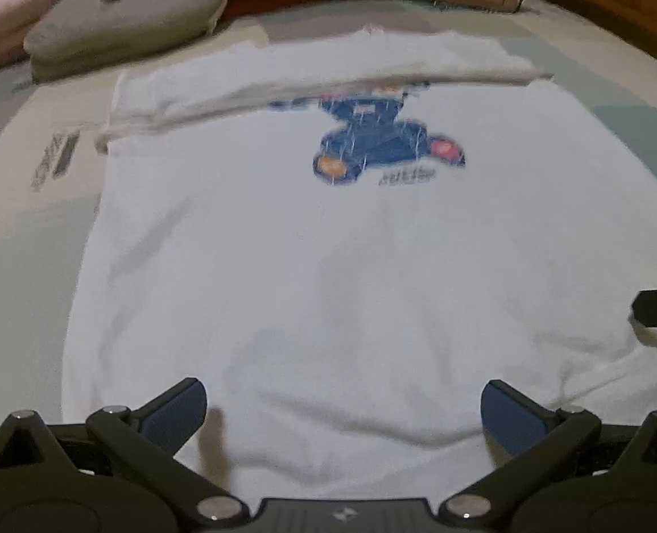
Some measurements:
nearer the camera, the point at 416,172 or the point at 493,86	The point at 416,172.
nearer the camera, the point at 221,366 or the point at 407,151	The point at 221,366.
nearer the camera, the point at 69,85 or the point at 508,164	The point at 508,164.
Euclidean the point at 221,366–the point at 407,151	18.6cm.
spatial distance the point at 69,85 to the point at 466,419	56.5cm.
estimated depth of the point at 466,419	15.0cm.
